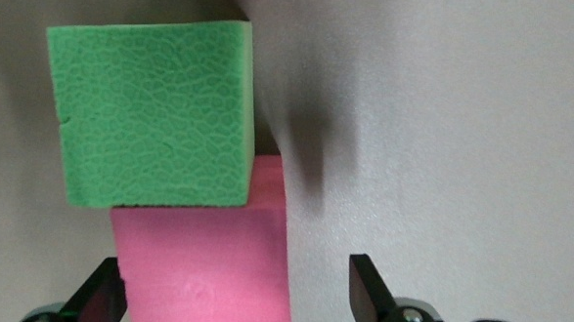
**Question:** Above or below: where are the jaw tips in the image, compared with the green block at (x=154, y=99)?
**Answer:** below

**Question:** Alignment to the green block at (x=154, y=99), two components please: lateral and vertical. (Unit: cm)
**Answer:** left: 2.4 and up: 7.2

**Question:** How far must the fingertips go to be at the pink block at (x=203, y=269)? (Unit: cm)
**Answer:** 4.1

